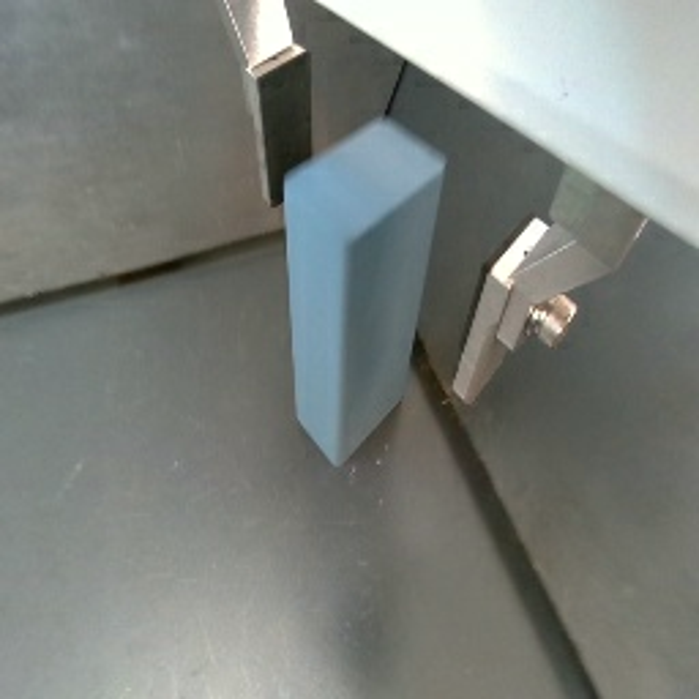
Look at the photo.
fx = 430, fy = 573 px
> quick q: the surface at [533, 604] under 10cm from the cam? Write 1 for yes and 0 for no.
0
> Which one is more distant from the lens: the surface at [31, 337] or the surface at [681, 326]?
The surface at [31, 337], I'd say.
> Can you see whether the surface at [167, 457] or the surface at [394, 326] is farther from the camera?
It would be the surface at [167, 457].
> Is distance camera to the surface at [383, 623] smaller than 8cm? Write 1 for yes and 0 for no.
0
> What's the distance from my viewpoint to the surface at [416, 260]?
The surface at [416, 260] sits about 16.2cm away.
